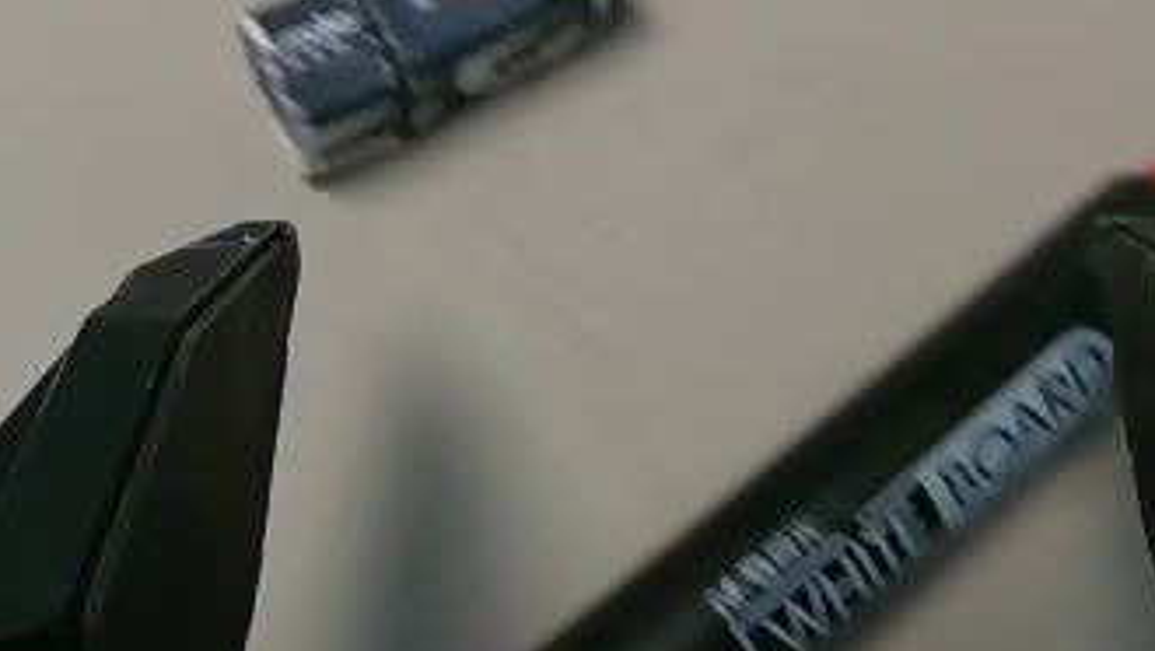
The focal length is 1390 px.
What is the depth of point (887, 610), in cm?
14.5
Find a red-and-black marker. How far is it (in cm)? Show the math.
Position in the image: (761, 593)
Opposite edges: (785, 456), (892, 591)
Size in the image = √((892 - 785)² + (591 - 456)²) = 172 px
Actual size ≈ 1.7 cm
Depth = focal length × actual size / size in the image = 1390 × 1.7 / 172 = 13.7 cm
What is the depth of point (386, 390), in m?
0.148
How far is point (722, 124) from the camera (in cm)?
16.5
